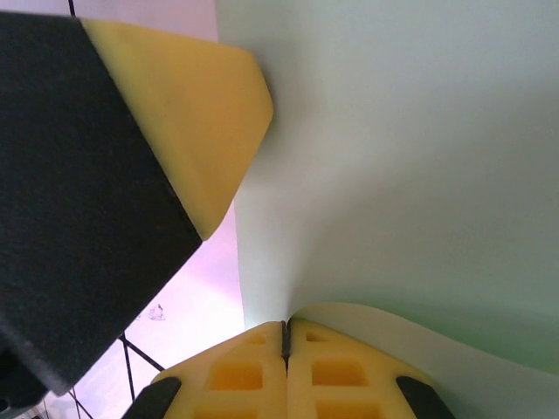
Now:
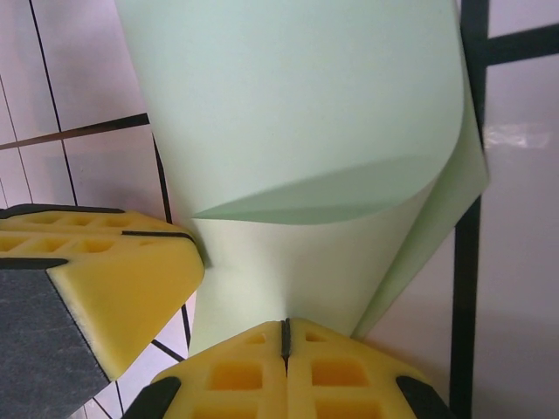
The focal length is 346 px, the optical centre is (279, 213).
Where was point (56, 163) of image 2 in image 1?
hidden
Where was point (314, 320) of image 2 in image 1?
moved
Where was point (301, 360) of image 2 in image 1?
on the gripper
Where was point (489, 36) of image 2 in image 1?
out of view
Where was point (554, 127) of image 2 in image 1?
out of view
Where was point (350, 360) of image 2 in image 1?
on the gripper
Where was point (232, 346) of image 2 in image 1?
on the gripper
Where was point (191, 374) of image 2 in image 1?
on the gripper
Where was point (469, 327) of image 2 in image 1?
moved
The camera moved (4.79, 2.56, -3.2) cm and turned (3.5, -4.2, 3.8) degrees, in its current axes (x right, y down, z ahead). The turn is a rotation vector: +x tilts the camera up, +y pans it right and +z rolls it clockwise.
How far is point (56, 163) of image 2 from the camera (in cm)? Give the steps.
Same point in image 1: hidden, so can't triangulate
Depth by eye ≈ 20.3 cm
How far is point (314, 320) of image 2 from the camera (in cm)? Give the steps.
Same point in image 1: it moved, so can't triangulate
Depth by eye ≈ 8.9 cm
